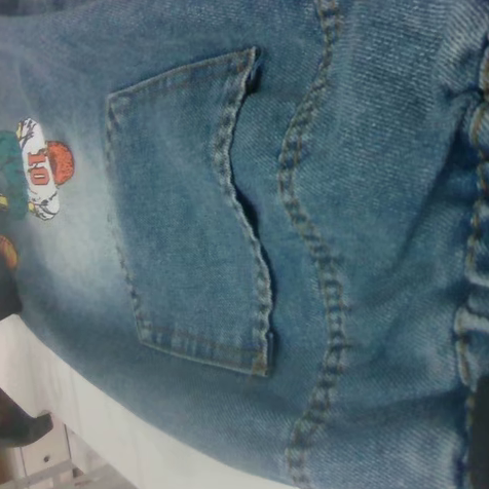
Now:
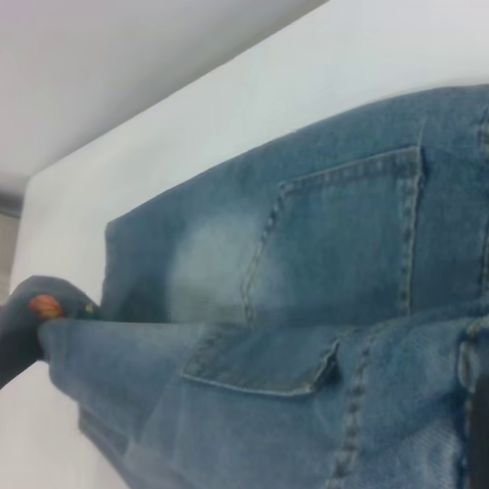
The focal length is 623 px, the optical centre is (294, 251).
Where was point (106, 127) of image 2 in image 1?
out of view
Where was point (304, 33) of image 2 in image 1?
out of view
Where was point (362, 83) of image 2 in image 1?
out of view
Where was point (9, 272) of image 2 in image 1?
out of view
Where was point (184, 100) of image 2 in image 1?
out of view
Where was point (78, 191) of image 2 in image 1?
out of view
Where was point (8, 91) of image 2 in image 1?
out of view
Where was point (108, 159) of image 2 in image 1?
out of view
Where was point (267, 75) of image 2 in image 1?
out of view
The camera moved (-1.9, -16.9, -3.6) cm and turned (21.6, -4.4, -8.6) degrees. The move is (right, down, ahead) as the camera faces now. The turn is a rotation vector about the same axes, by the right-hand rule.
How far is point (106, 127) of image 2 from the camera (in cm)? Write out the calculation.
Match in image 1: out of view, so can't triangulate
Depth by eye ≈ 67.1 cm
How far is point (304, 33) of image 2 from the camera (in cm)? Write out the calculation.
Match in image 1: out of view, so can't triangulate
Depth by eye ≈ 38.6 cm
